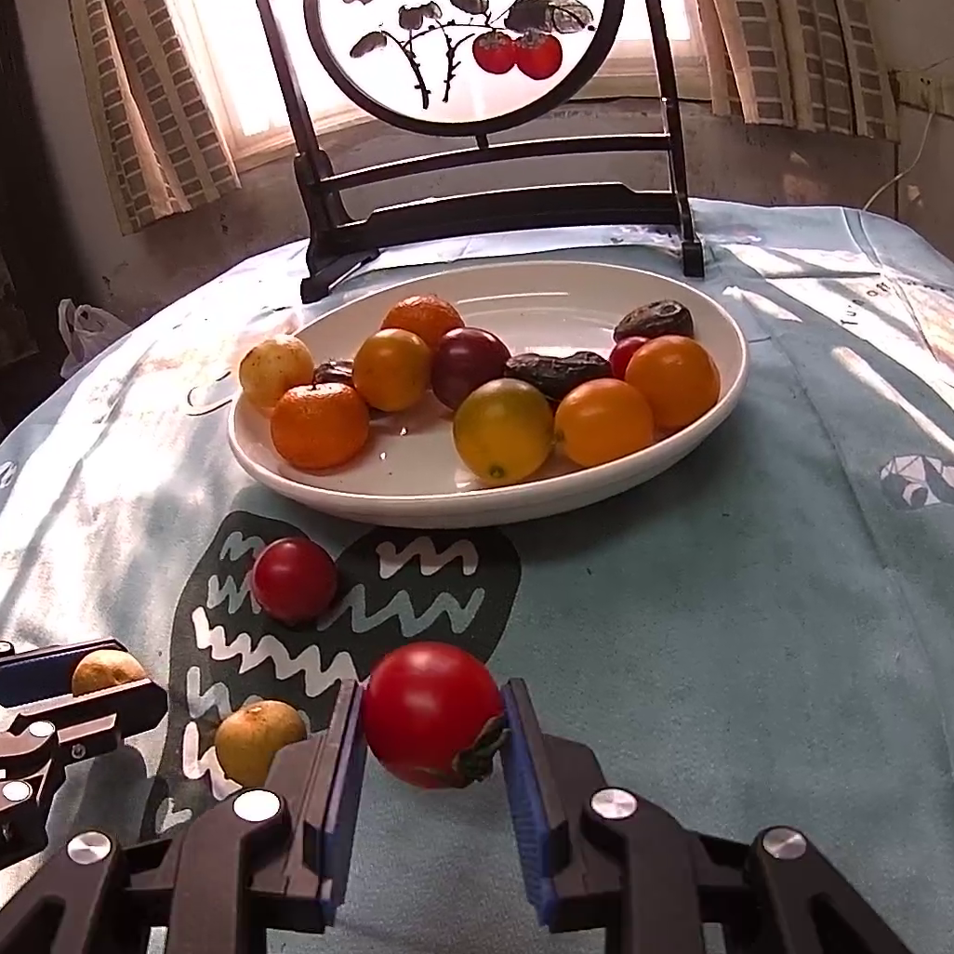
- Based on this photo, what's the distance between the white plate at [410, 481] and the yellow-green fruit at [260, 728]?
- 126 millimetres
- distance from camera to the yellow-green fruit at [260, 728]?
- 150 millimetres
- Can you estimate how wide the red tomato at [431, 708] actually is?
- 28 millimetres
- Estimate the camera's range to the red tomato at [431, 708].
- 104 millimetres
